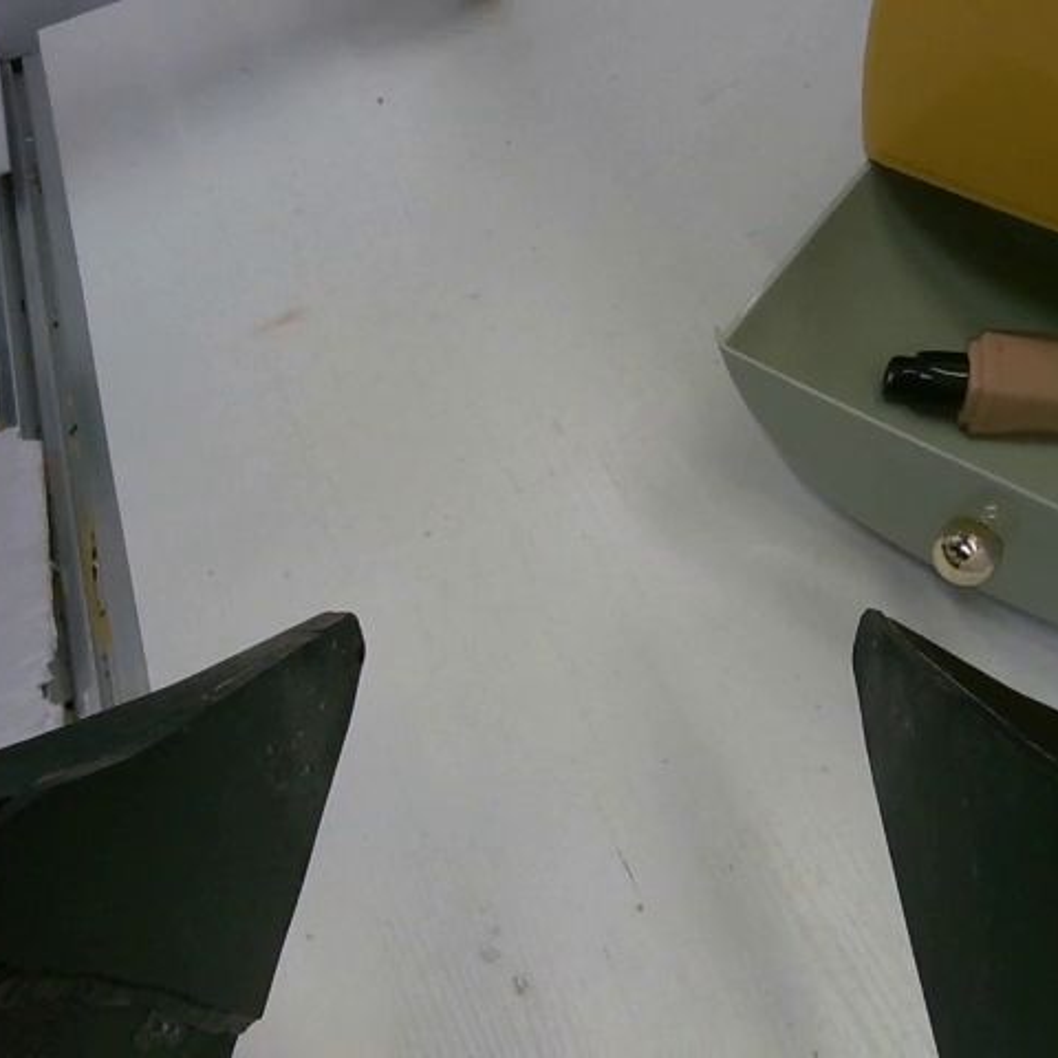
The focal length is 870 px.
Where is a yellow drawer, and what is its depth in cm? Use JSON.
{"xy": [1021, 104], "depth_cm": 28.2}
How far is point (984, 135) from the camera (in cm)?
29.8
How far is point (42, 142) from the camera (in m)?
0.581
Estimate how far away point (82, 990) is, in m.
0.078
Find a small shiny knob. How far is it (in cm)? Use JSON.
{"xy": [966, 552], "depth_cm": 29.0}
